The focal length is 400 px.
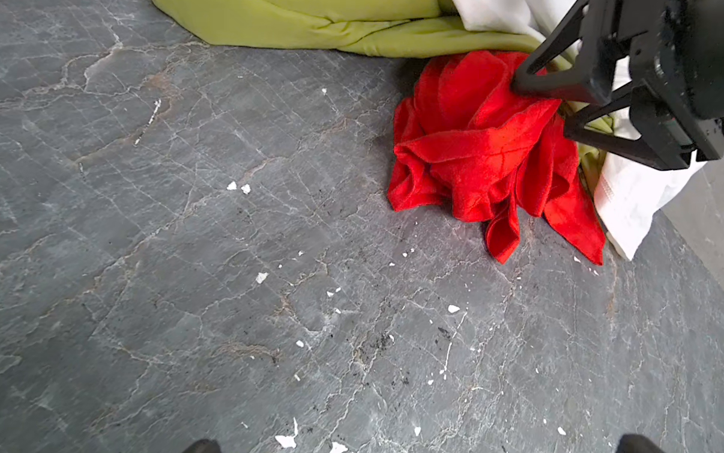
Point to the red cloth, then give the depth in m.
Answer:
(468, 146), 0.258 m

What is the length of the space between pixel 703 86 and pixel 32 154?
31.6cm

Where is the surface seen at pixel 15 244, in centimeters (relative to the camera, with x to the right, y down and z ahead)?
(-13.9, 0.8, 18.7)

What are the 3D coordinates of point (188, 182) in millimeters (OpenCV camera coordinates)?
(-89, -21, 231)

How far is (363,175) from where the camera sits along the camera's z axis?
0.285 metres

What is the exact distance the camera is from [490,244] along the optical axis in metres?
0.296

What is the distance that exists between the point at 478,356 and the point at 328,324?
100 millimetres

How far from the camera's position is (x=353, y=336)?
0.727ft

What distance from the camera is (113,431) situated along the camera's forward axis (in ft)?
0.545

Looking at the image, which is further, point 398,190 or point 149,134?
point 398,190

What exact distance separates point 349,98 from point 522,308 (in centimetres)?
19.9

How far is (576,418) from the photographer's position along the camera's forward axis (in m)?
0.252

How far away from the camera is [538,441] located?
23.1 cm

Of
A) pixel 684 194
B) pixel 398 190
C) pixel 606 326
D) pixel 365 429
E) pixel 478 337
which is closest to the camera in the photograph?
pixel 365 429

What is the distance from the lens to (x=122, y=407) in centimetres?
17.1

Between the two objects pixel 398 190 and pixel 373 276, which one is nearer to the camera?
pixel 373 276

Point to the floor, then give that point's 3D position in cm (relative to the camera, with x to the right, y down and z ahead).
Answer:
(126, 270), at (-10.3, 1.9, 19.7)

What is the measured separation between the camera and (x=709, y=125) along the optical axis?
0.639ft

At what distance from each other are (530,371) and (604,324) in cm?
10.6
